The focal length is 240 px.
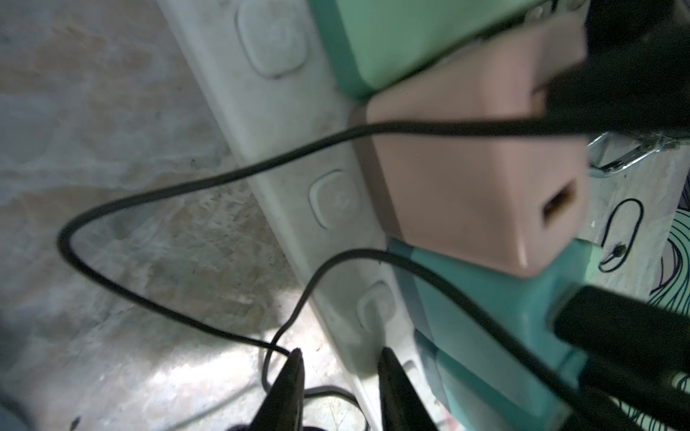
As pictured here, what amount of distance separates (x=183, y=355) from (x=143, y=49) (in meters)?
0.098

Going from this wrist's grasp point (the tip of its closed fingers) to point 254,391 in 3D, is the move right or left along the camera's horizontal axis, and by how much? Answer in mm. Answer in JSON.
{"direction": "left", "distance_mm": 38}

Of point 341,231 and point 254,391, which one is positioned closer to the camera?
point 341,231

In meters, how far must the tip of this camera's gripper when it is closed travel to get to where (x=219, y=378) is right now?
0.051

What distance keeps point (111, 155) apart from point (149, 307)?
4.8 centimetres

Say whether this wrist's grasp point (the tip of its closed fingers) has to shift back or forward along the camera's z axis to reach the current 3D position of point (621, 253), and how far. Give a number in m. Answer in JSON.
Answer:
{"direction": "forward", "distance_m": 0.196}

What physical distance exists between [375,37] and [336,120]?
2.2 cm

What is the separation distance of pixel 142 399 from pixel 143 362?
0.56 inches

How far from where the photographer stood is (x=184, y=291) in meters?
0.088

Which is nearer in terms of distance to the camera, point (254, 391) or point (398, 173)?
point (398, 173)

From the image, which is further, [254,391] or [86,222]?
[254,391]

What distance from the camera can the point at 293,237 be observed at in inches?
2.85

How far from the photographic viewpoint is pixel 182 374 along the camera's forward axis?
0.302 feet

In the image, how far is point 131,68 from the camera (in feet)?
0.233

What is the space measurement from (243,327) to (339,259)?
0.054 metres

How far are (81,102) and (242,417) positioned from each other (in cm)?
12.3

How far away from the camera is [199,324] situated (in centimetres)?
9.2

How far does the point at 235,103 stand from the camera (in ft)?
0.196

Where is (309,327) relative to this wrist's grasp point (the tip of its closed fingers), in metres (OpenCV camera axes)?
(-0.015, -0.003, 0.018)

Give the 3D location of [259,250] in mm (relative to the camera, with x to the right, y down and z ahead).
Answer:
(-32, 11, 97)

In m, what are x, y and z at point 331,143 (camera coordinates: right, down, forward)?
(-0.002, -0.019, 0.066)

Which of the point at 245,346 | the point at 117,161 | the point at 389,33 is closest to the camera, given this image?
the point at 389,33

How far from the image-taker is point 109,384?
0.270 feet

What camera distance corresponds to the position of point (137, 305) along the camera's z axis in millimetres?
82

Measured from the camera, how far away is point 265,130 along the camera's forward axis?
0.063 metres

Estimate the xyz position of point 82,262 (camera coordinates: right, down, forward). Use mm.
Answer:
(-79, 12, 74)

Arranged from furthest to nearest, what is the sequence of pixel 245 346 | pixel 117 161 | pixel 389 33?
pixel 245 346 > pixel 117 161 > pixel 389 33
